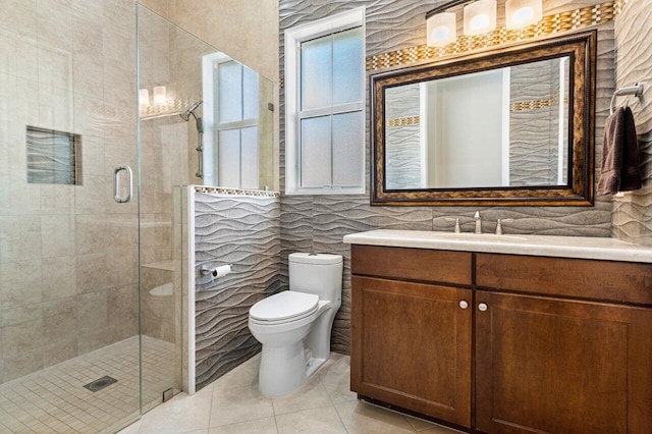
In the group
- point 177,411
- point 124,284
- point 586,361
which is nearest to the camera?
point 586,361

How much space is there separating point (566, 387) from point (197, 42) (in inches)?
106

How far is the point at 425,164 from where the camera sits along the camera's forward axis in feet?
6.69

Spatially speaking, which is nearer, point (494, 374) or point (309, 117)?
point (494, 374)

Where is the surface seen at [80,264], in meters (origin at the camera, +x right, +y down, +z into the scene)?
(-1.65, 0.32, 2.16)

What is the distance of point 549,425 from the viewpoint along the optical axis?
1.27 metres

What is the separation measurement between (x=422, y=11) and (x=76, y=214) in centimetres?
258

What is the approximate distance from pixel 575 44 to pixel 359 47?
1.30 metres

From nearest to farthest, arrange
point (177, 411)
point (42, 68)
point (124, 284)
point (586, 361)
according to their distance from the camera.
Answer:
point (586, 361) < point (177, 411) < point (42, 68) < point (124, 284)

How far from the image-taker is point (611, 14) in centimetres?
156

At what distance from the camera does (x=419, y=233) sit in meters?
1.85

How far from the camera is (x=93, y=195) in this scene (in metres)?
2.19

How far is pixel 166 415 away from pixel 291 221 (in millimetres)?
1419

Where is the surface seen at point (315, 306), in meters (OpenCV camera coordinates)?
(-0.06, 0.53, 1.92)

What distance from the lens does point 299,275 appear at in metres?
2.23

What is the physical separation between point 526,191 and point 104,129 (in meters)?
2.78

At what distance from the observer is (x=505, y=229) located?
1.78m

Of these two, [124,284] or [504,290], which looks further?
[124,284]

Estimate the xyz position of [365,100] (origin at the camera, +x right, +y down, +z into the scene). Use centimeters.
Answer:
(27, -81, 222)

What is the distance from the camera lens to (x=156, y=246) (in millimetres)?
1893

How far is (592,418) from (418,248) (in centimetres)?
88

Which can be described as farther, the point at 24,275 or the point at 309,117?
the point at 309,117

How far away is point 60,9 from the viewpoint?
7.00ft
